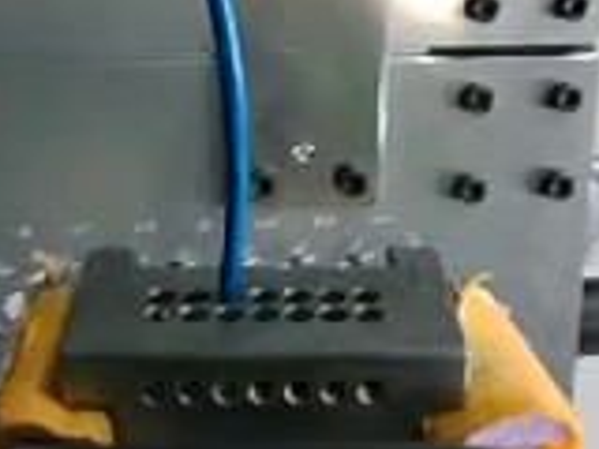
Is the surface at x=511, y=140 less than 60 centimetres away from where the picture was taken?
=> Yes
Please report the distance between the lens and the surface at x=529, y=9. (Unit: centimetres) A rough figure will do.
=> 37 centimetres
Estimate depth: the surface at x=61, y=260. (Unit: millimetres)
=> 359 millimetres
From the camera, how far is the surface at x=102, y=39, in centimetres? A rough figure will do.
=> 34 centimetres
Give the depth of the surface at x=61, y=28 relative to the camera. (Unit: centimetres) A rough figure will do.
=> 34 centimetres
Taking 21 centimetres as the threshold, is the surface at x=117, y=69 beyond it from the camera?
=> Yes
